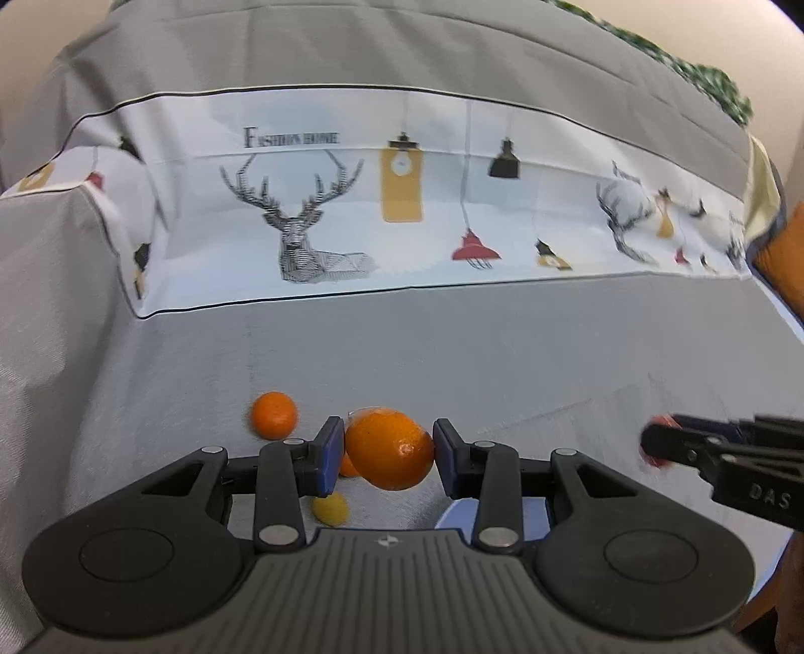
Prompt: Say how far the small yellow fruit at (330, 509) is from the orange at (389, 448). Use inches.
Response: 5.8 inches

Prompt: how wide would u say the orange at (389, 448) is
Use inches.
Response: 1.4 inches

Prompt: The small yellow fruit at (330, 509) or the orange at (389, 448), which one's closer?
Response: The orange

